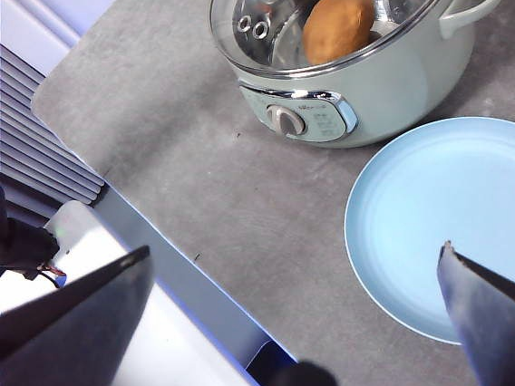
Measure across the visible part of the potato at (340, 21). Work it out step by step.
True span ≈ 7.3 cm
Endpoints: (301, 33), (373, 12)
Span in the image = √((373 - 301)² + (33 - 12)²) = 75 px
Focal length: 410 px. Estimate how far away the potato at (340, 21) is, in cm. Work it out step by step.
Depth = focal length · true span / span in the image = 410 · 7.3 / 75 = 39.9 cm
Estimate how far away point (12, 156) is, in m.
1.33
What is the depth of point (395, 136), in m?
0.43
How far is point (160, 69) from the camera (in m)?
0.64
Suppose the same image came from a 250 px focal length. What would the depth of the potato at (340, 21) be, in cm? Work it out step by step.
Depth = focal length · true span / span in the image = 250 · 7.3 / 75 = 24.3 cm
